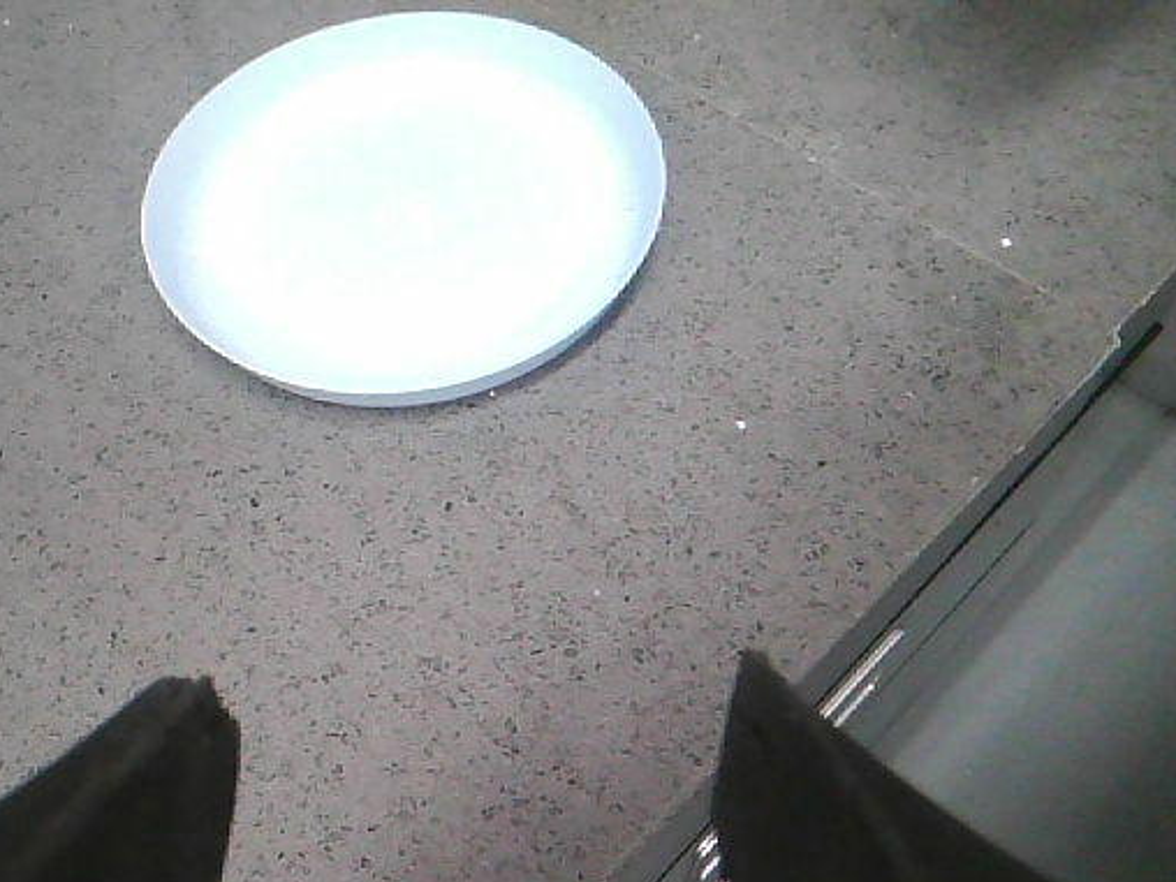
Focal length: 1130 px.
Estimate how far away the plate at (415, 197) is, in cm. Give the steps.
Physical size ≈ 18.2 cm
Opposite edges: (142, 208), (660, 208)
Size in the image = 660 - 142 = 518 px
Distance = focal length * physical size / size in the image = 1130 * 18.2 / 518 = 39.7 cm
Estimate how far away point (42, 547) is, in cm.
35.7
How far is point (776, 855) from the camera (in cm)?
10.4
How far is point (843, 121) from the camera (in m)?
0.42
